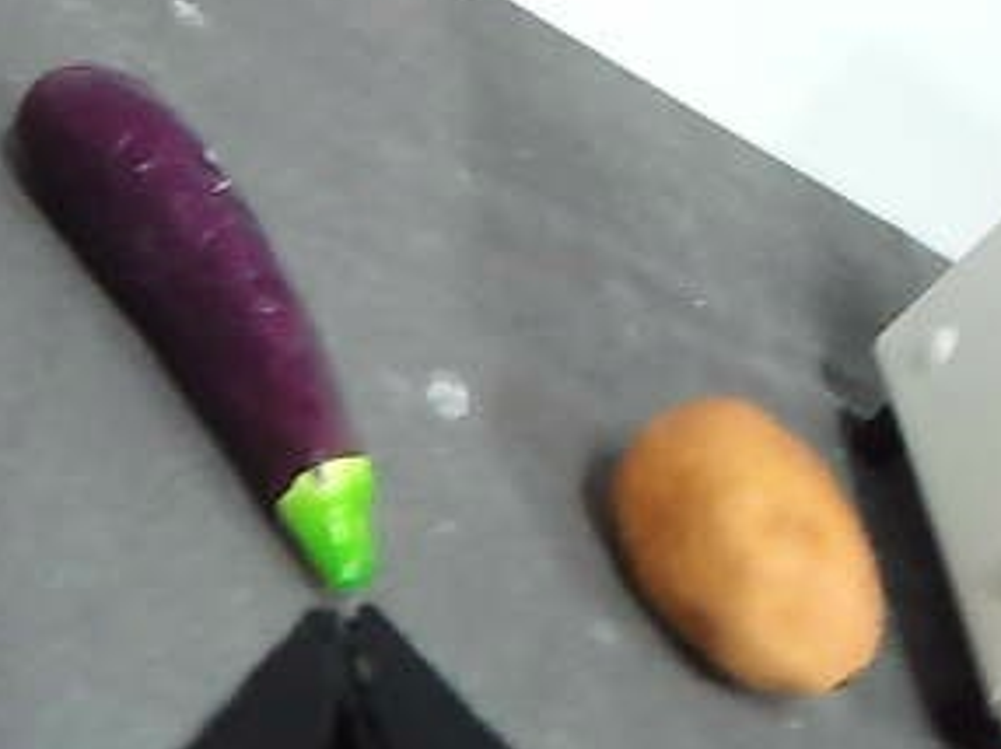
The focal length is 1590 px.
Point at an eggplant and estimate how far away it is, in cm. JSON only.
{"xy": [194, 302], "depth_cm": 40.5}
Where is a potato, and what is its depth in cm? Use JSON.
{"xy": [743, 540], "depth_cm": 43.5}
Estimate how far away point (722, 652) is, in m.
0.444
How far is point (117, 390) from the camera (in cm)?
40.3
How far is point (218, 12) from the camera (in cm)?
58.7
